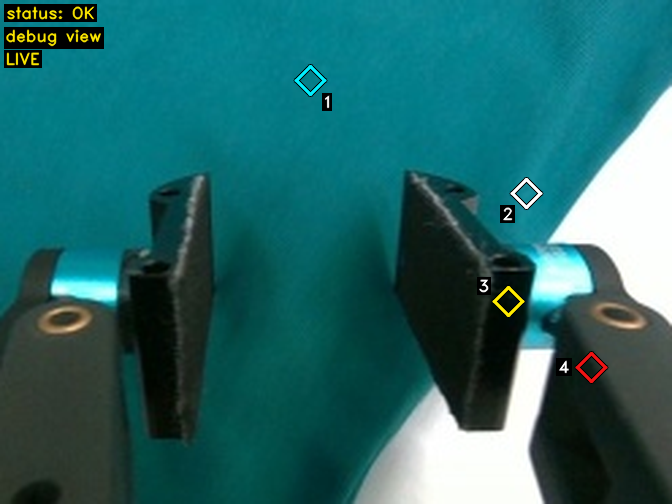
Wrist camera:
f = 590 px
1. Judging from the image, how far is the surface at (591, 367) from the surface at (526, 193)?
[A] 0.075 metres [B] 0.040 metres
A
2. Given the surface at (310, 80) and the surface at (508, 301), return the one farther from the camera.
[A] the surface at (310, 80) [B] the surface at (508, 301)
A
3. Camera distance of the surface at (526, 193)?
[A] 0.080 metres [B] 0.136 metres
B
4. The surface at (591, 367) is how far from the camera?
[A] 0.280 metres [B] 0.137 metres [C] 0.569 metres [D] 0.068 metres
D
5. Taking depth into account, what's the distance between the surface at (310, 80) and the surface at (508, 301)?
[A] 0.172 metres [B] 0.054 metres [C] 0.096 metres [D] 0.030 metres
C
